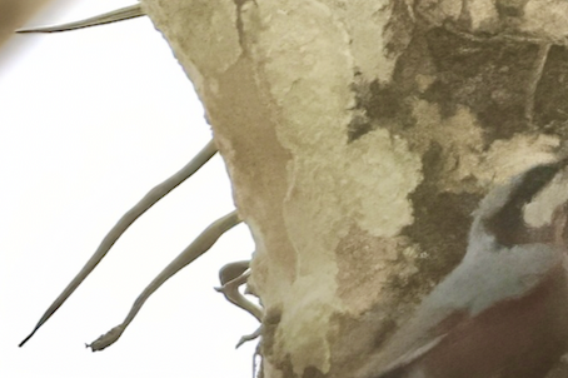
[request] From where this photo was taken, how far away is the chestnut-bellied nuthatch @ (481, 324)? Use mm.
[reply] Roughly 613 mm
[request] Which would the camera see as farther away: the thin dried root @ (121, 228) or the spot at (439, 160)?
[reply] The thin dried root @ (121, 228)
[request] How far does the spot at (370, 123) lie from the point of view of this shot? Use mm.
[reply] Roughly 657 mm
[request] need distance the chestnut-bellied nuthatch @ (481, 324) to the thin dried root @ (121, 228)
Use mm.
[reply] Roughly 229 mm
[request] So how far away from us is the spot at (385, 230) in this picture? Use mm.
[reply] Roughly 650 mm
